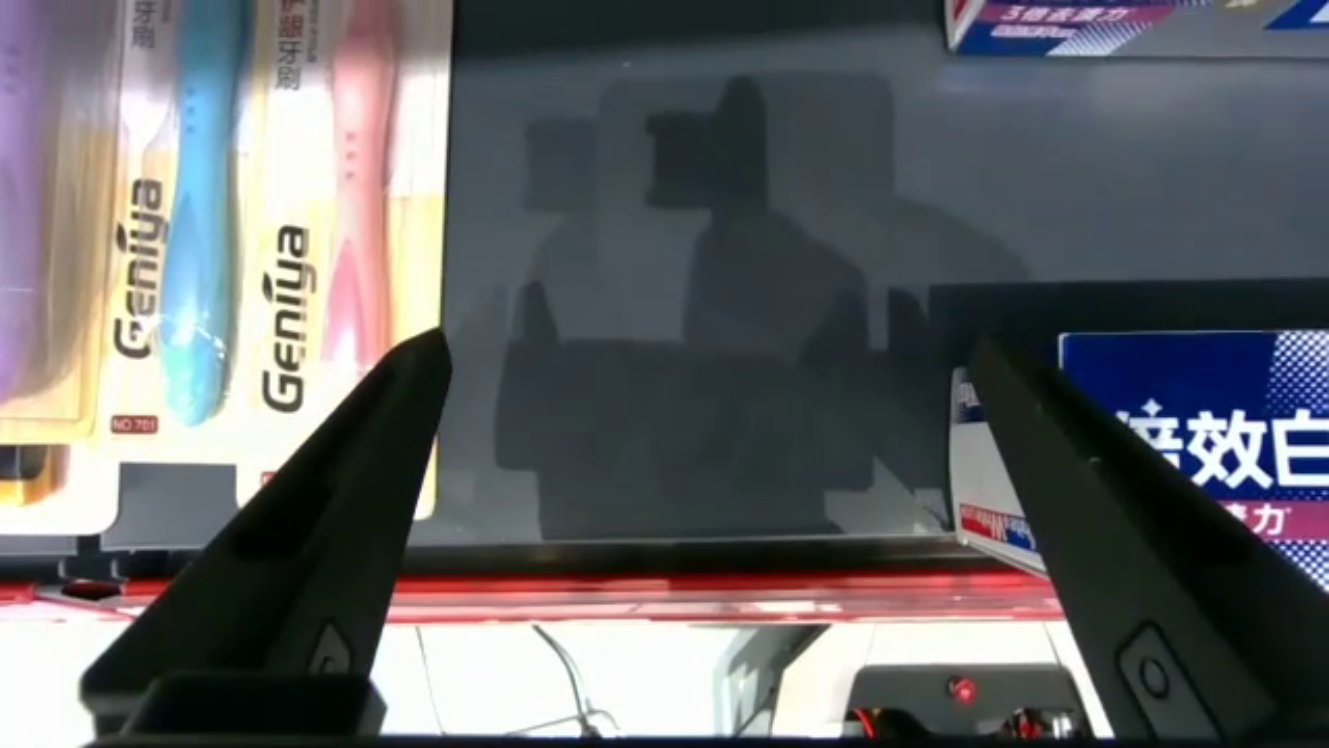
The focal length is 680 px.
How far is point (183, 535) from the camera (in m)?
0.186
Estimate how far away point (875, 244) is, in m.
0.177
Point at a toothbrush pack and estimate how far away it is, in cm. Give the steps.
Pixel: (208, 248)
Endpoints: (114, 226), (245, 232)
Span in pixels = √((245 - 114)² + (232 - 226)²) = 131 px
Physical span ≈ 3.8 cm
Distance = focal length × physical span / span in pixels = 680 × 3.8 / 131 = 19.7 cm
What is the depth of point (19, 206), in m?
0.172
